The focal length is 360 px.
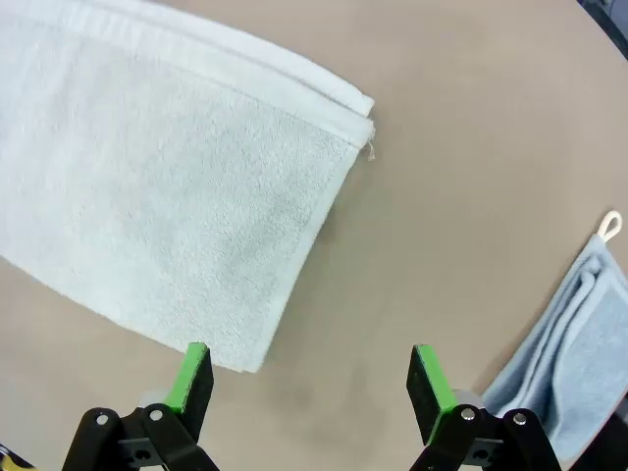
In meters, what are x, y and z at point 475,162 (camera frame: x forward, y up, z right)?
(0.192, 0.047, 0.095)

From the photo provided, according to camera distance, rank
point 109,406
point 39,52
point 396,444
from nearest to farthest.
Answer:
point 39,52
point 109,406
point 396,444

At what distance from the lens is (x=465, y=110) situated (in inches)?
7.21

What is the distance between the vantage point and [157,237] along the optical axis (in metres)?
0.185

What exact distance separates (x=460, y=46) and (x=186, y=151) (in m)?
0.166

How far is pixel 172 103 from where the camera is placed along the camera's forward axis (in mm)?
166

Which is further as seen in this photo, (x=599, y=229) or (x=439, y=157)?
(x=599, y=229)

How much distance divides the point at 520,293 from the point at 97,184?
28.0 centimetres

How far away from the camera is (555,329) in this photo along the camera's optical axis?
0.214m

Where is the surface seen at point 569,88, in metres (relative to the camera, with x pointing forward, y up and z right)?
(0.185, 0.107, 0.177)

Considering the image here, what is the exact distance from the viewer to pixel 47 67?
0.149 meters

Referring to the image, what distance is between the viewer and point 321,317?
0.207m

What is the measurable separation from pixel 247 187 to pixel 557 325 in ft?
0.768

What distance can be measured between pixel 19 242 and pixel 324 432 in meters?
0.251

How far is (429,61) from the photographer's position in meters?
0.174

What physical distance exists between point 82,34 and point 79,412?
10.55 inches

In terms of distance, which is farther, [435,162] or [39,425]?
[39,425]

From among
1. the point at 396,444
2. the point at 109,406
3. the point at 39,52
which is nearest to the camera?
the point at 39,52

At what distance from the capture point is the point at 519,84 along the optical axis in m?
0.182

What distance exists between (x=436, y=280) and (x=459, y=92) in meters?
0.113

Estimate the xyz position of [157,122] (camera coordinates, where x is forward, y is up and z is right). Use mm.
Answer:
(168, 64, -84)

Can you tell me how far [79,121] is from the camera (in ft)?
0.531
